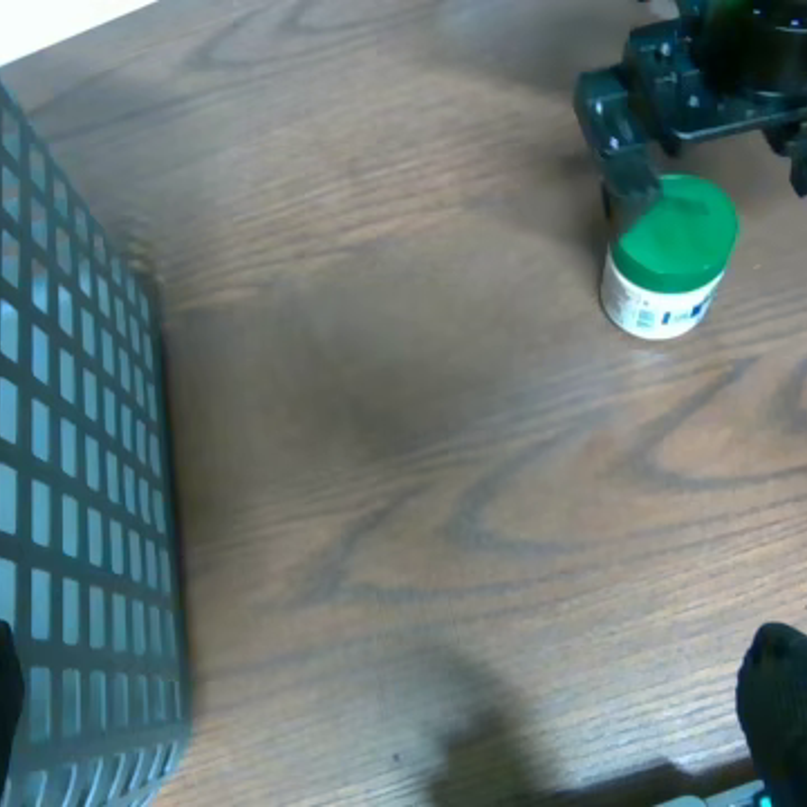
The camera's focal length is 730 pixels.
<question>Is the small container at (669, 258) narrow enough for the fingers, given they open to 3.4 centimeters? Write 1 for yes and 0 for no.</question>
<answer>0</answer>
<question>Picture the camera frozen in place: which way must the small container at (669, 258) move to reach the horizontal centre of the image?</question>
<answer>left</answer>
